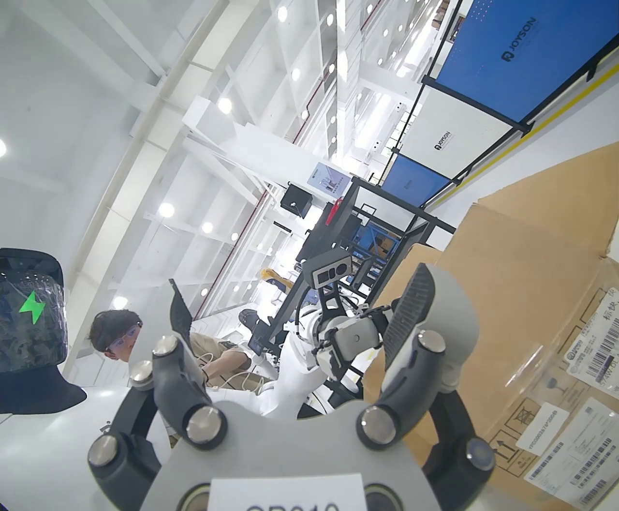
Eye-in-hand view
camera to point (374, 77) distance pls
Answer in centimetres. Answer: approximately 492 cm
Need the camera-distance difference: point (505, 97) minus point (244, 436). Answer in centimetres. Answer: approximately 196 cm
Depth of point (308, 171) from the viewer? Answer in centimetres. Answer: approximately 400 cm
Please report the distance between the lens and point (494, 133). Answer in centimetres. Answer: approximately 241 cm
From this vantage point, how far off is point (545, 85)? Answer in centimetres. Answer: approximately 171 cm
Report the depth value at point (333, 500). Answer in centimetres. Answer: approximately 5 cm
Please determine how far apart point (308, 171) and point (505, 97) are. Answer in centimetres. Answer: approximately 270 cm
